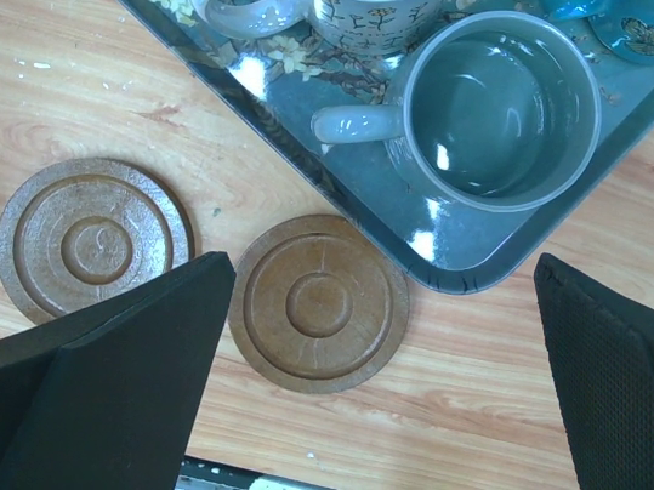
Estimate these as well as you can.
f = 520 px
> gripper has to go left to reach the blue-grey tray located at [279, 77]?
yes
> In which direction and by how much should the end effector translate sideways to align with the bare coaster located at [94, 234]? Answer in millimetres.
left by 173 millimeters
> Tell me the along-axis distance from the gripper's tips to the blue-grey tray. Answer in millimetres.
around 171 millimeters
> Is the gripper going to be short of the bare coaster located at [94, 234] even after moving 60 millimeters in the direction it points?
yes
